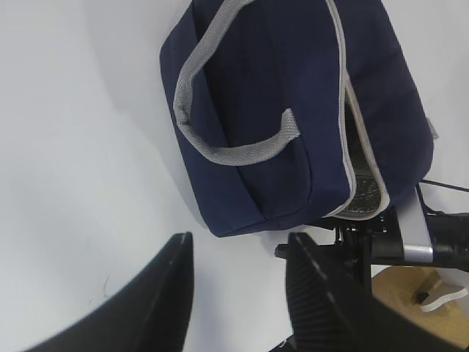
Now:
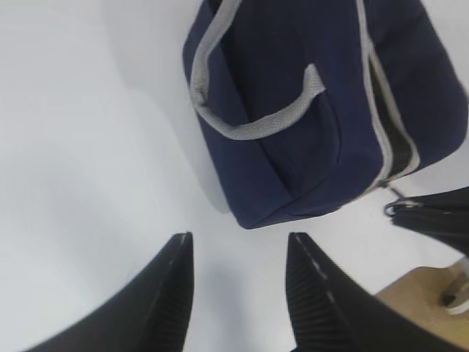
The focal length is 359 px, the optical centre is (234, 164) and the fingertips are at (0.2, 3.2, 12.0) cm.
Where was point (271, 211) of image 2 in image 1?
[242, 226]
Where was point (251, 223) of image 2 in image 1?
[223, 232]
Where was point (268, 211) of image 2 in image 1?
[240, 225]
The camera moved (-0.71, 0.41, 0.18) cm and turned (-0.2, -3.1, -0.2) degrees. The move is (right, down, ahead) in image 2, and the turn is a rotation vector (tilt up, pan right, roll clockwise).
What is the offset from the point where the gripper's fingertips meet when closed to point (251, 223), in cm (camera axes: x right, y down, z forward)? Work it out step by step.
Match in image 1: (223, 232)
Lens distortion: small
With the camera's turn undone = (223, 232) rotated by (0.2, 3.1, 0.2) degrees = (242, 231)
Disparity in x = 242 − 251 = -9 px, too small to triangulate
Depth by eye ≈ 33.4 cm
Right of the camera = (x − centre x) × depth / focal length = (251 − 234) × 33.4 / 359 = 1.6 cm
Down from the camera = (y − centre y) × depth / focal length = (223 − 164) × 33.4 / 359 = 5.5 cm
From the fingertips = (right, down, depth) − fingertips = (1.6, 5.5, 33.4) − (0.2, 3.2, 12.0) = (1.4, 2.3, 21.4) cm
Between the fingers? no
